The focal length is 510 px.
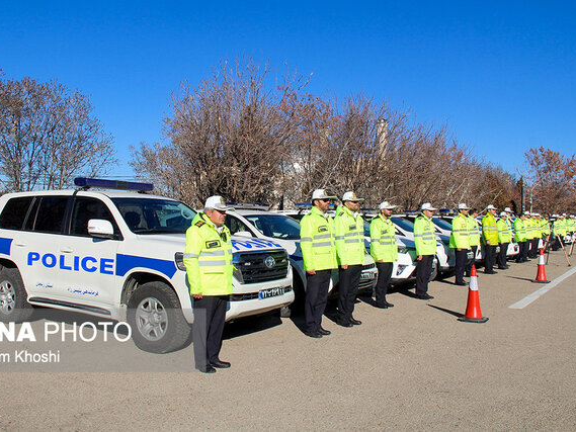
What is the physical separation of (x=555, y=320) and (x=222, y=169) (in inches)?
374

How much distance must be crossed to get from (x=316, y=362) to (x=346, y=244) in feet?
6.93

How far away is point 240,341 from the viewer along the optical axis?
21.8 feet

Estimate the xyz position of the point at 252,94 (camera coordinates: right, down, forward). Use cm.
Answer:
(-104, -355, 1491)

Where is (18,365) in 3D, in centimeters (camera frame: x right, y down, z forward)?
(-298, 166, 560)

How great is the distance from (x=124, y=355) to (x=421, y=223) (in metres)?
6.29

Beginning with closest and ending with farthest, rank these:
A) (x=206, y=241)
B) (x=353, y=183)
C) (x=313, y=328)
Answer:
(x=206, y=241), (x=313, y=328), (x=353, y=183)

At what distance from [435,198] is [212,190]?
12559mm

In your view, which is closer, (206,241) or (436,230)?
(206,241)

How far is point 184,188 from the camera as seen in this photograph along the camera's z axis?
15184 millimetres

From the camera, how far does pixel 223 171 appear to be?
14642 millimetres

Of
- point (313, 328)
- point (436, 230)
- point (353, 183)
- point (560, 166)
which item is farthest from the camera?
point (560, 166)

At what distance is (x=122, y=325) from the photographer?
7.18 meters

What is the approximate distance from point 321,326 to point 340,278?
74 cm

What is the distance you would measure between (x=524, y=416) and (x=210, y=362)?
9.88ft

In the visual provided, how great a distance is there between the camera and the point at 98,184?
6.93m

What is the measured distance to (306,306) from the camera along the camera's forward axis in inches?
274

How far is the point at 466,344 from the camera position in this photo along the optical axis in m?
6.48

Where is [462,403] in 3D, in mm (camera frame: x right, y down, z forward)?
(1519, 1635, 4483)

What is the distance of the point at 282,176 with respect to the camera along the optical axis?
17.0 m

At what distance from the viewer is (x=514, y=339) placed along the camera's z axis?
22.1 ft

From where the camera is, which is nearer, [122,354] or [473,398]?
[473,398]

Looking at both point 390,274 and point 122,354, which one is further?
point 390,274
